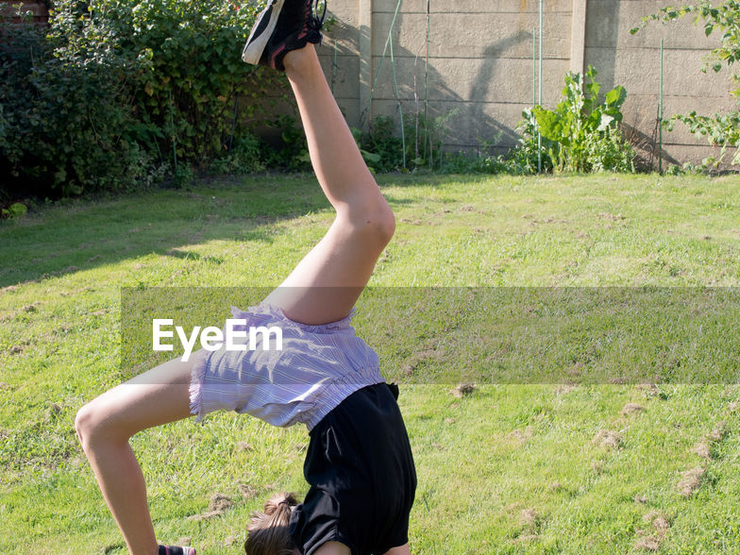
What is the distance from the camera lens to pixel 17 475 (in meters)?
3.83

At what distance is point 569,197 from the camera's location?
28.6ft

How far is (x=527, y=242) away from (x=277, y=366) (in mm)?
4722

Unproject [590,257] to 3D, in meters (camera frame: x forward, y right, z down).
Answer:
(6.62, 1.45, -0.13)

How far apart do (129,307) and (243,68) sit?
5140 mm

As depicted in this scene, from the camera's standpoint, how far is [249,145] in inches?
433

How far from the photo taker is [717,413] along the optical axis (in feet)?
13.8

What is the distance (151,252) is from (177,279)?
34.4 inches

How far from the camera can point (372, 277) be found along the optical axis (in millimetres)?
6336

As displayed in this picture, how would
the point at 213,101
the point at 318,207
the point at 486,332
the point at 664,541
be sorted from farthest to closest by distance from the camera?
the point at 213,101, the point at 318,207, the point at 486,332, the point at 664,541

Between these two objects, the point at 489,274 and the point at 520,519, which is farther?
the point at 489,274

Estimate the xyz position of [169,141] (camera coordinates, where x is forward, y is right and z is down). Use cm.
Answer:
(1032, -212, -144)

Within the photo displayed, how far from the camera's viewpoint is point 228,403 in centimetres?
264

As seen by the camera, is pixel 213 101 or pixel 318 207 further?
pixel 213 101

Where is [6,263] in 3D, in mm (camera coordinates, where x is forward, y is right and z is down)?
(6965, -2641, -103)

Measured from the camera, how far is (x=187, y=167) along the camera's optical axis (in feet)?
33.3

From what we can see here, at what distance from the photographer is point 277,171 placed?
11.1m

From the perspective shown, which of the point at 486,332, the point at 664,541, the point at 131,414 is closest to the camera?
the point at 131,414

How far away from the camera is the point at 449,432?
13.7 feet

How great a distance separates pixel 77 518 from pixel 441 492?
4.41 feet

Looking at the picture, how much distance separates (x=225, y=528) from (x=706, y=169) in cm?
765

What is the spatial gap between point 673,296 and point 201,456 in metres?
3.01
